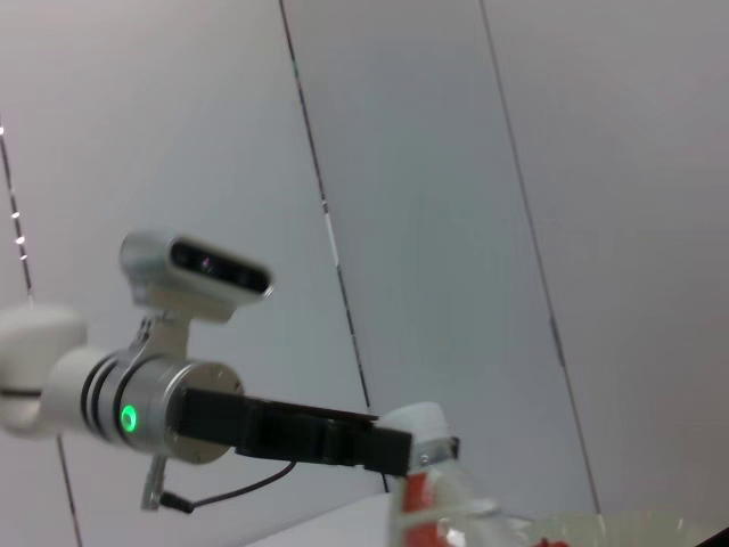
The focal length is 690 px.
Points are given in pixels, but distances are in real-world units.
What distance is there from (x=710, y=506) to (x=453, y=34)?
50.2 cm

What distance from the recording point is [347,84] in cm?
91.6

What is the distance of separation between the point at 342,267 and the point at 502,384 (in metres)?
0.348

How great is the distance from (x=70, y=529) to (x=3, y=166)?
0.442 meters

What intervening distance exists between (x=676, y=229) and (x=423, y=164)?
33.2cm

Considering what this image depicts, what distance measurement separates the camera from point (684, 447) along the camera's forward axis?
0.571 m

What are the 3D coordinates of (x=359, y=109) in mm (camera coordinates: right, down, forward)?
(-17, -216, 901)

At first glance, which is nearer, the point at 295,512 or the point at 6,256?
the point at 6,256

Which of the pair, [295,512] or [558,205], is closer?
[558,205]

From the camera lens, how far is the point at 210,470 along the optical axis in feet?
3.020

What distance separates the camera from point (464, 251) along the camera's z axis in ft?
2.517

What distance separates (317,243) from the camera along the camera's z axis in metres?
1.015

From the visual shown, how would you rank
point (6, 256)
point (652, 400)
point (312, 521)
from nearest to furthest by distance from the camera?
point (652, 400) < point (6, 256) < point (312, 521)

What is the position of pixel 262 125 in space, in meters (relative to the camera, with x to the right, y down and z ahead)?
(-0.158, -0.215, 0.994)

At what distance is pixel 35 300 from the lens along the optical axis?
840 millimetres

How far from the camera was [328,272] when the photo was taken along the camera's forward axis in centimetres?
101.9

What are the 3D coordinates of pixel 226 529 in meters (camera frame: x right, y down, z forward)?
(-0.193, 0.336, 0.920)

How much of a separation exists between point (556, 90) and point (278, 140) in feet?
1.605

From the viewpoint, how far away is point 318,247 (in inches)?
39.95

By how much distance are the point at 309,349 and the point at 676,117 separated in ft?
2.017

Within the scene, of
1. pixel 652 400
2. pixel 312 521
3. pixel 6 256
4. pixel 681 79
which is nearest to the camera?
pixel 681 79

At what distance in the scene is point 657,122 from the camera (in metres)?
0.538

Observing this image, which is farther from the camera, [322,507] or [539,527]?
[322,507]
